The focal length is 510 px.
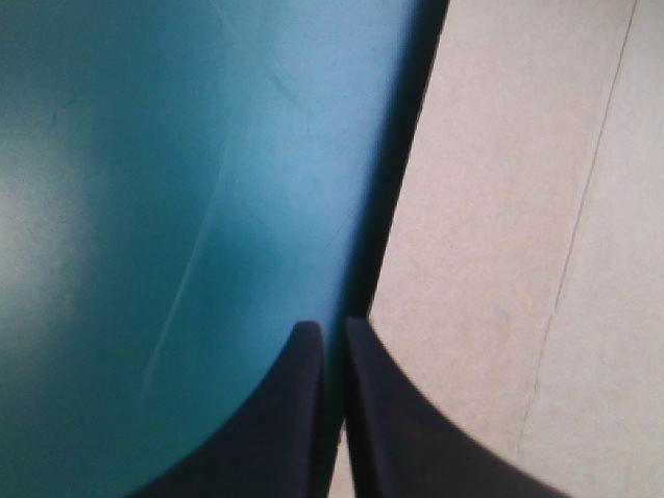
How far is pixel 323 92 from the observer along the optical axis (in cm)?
21.2

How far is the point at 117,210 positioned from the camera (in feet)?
0.644

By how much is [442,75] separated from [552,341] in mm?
142

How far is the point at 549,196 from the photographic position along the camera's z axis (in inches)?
9.89

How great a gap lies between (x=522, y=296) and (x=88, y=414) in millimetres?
198

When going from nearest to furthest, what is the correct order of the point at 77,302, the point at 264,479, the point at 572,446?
the point at 264,479 → the point at 77,302 → the point at 572,446

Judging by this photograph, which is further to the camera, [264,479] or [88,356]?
[88,356]

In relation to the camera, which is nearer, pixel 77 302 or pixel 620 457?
pixel 77 302

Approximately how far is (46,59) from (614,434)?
318 millimetres

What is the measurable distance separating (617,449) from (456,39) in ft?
0.755

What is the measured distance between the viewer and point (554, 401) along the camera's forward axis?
0.268 meters

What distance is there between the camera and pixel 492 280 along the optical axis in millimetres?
250

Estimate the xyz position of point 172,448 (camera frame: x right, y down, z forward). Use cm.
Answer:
(-6.5, 8.1, 21.6)

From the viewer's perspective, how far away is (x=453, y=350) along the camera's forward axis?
0.249 metres

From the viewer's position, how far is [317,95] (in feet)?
0.695

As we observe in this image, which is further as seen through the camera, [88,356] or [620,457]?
[620,457]

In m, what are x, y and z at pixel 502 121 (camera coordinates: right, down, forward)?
(0.080, -0.060, 0.240)

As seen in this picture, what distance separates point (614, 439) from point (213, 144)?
0.839 ft

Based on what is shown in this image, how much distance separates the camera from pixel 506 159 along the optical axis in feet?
0.797

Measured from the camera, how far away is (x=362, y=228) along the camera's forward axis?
226 millimetres

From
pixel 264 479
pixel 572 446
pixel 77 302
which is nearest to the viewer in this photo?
pixel 264 479

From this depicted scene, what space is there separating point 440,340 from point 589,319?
83 millimetres

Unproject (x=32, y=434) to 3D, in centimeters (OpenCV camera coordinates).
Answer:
(-11.3, 7.0, 20.0)
